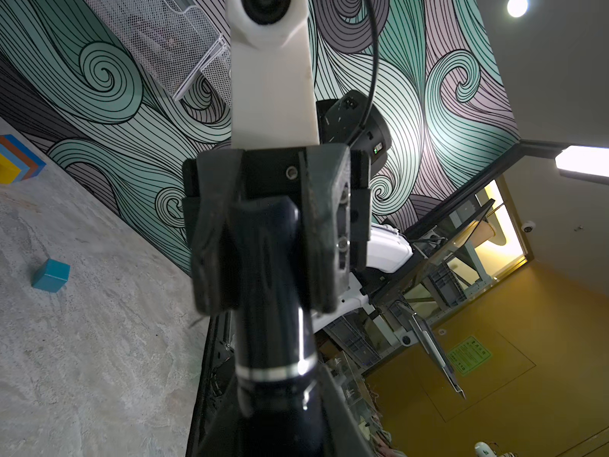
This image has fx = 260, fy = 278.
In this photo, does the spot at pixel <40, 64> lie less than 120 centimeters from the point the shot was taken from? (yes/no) yes
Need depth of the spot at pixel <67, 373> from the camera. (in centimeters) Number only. 30
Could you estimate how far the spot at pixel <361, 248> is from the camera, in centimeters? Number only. 15
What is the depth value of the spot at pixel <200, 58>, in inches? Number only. 20
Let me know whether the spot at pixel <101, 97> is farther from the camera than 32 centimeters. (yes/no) yes
